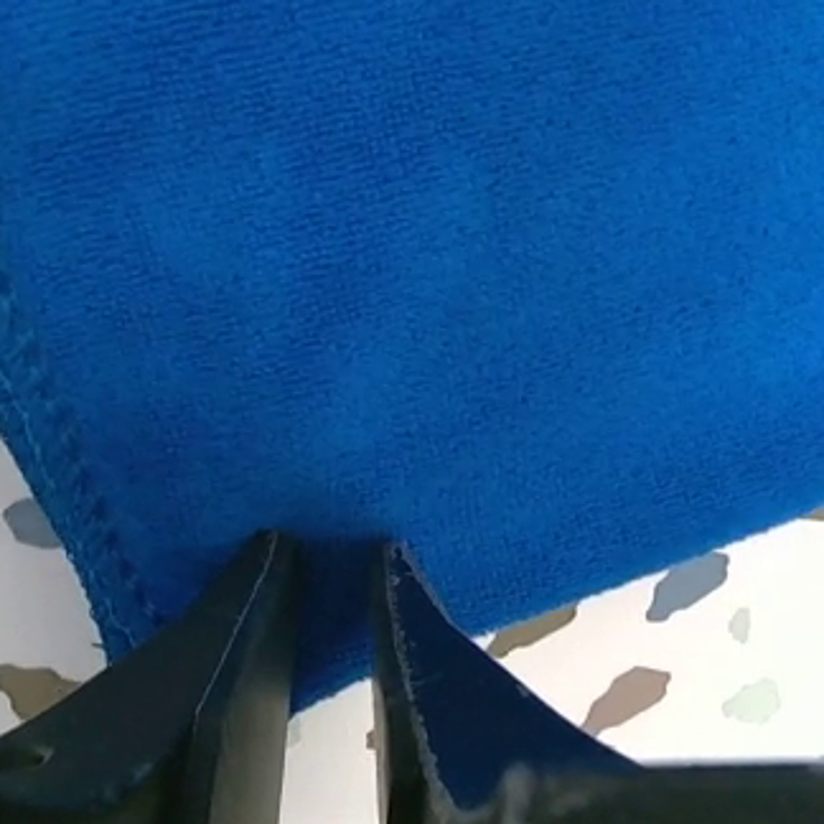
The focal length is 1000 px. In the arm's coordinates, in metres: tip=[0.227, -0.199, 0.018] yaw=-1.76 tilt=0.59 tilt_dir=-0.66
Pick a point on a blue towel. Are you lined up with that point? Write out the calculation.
Blue towel: pixel (545, 181)
Spot straight below the gripper: (327, 557)
Gap right in the picture: about 0.032 m
Gap up in the picture: about 0.055 m
Picture right, in the arm's axes = (cos(yaw), sin(yaw)) = (cos(-1.76), sin(-1.76)) = (-0.188, -0.982)
Picture up, in the arm's axes = (-sin(yaw), cos(yaw)) = (0.982, -0.188)
Move = gap right * picture right + gap up * picture up = 0.032 * (-0.188, -0.982) + 0.055 * (0.982, -0.188) = (0.048, -0.042) m
New position = tip + move = (0.227, -0.199) + (0.048, -0.042) = (0.275, -0.241) m
Distance to move = sqrt(0.048^2 + (-0.042)^2) = 0.064 m
Lined up (within 0.02 m)? 0.064 >= 0.02, so no
